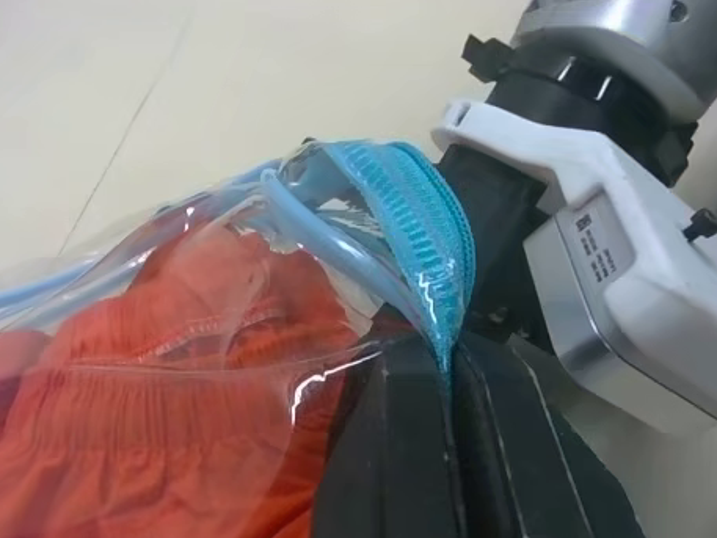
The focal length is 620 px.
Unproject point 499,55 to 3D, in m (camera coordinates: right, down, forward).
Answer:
(0.040, -0.060, 0.178)

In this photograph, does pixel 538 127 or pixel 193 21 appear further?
pixel 193 21

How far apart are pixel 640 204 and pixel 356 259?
51 mm

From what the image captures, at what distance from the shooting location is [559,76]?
0.16 m

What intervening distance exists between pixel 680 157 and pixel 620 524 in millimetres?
138

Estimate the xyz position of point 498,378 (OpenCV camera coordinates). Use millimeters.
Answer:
(17, 13, 74)

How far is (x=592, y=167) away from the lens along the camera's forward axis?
123 millimetres

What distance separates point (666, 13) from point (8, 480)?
8.44 inches

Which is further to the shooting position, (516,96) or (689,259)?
(516,96)

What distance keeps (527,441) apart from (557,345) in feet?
0.16

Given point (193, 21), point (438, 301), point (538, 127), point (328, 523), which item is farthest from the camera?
point (193, 21)

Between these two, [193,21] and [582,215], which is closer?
[582,215]

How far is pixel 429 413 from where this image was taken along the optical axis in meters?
0.07

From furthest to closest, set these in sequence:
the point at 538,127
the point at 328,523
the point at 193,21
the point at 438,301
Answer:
the point at 193,21 > the point at 538,127 > the point at 438,301 > the point at 328,523

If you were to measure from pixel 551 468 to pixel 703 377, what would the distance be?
2.03 inches

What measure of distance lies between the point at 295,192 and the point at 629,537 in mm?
88

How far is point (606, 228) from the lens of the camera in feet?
0.36

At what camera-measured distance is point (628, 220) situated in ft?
0.35

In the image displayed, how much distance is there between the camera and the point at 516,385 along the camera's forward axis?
0.07 m

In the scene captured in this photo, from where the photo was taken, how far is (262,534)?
0.14 meters

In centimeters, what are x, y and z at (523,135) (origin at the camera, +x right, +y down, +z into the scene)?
(3.7, -3.0, 14.1)

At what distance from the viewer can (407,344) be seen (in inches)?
3.42

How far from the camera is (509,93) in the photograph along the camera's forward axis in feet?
0.54
